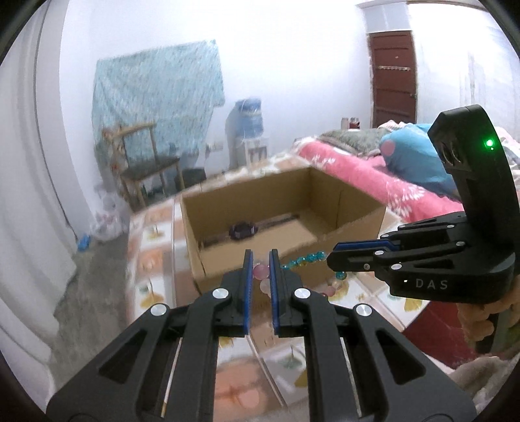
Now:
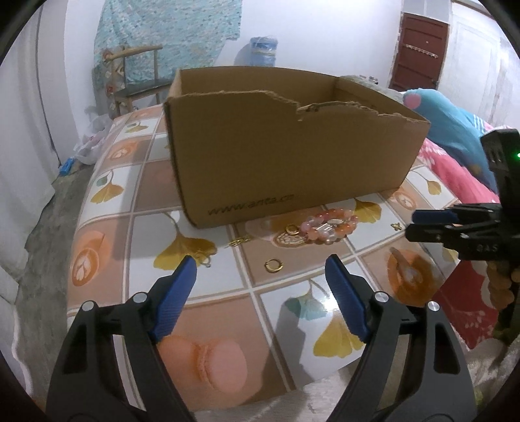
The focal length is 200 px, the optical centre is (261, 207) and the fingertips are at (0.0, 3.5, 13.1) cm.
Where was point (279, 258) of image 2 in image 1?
[273, 336]
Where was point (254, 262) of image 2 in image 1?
[258, 340]
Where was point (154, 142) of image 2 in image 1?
[175, 251]
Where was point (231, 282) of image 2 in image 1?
[246, 353]
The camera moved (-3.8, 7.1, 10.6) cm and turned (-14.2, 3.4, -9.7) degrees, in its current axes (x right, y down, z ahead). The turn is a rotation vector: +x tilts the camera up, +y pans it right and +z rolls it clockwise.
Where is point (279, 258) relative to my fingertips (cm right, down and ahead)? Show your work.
Match in image 1: (273, 336)
Lens distortion: too large to triangulate
Estimated depth ~ 15.7 cm
Right of the camera = (x - centre x) * depth / focal length = (279 - 261) * 15.7 / 200 = 1.4 cm
Down from the camera = (y - centre y) * depth / focal length = (258 - 207) * 15.7 / 200 = 4.0 cm
Offset = (right, down, depth) - fingertips = (1.4, 4.0, 15.7) - (0.0, 3.5, 13.1) = (1.4, 0.5, 2.6) cm
Is that point where the fingertips would close? no
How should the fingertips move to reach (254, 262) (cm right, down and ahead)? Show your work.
Match in image 1: (258, 340)
Lens distortion: too large to triangulate
Estimated depth ~ 15.2 cm
Right of the camera = (x - centre x) * depth / focal length = (254 - 261) * 15.2 / 200 = -0.5 cm
Down from the camera = (y - centre y) * depth / focal length = (262 - 207) * 15.2 / 200 = 4.2 cm
Offset = (right, down, depth) - fingertips = (-0.5, 4.2, 15.2) - (0.0, 3.5, 13.1) = (-0.5, 0.7, 2.1) cm
Is that point where the fingertips would close? no
